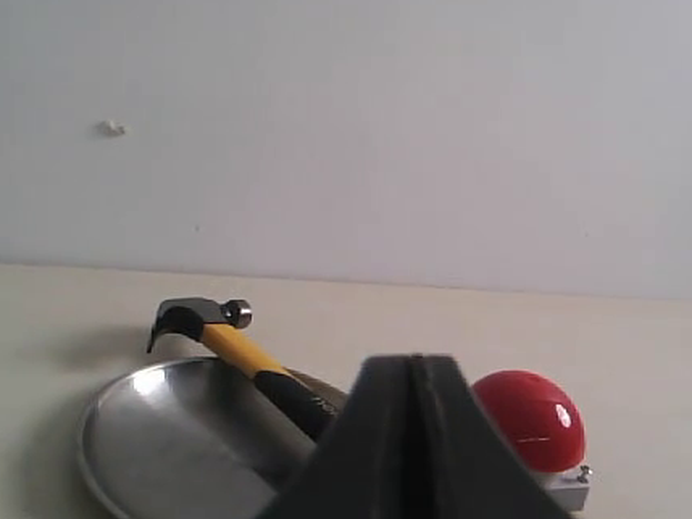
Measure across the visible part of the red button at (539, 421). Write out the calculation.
Real size: about 7.8 cm
Edges: (502, 371), (573, 466)
Size in pixels = sqrt((573 - 502)^2 + (466 - 371)^2) = 119 px
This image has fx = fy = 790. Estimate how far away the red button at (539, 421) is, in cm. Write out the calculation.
Distance from the camera = focal length * real size / size in pixels = 790 * 7.8 / 119 = 51.8 cm
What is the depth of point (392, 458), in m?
0.086
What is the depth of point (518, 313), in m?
0.857
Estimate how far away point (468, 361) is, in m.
0.717
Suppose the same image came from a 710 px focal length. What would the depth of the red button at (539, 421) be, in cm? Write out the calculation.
Distance from the camera = focal length * real size / size in pixels = 710 * 7.8 / 119 = 46.5 cm
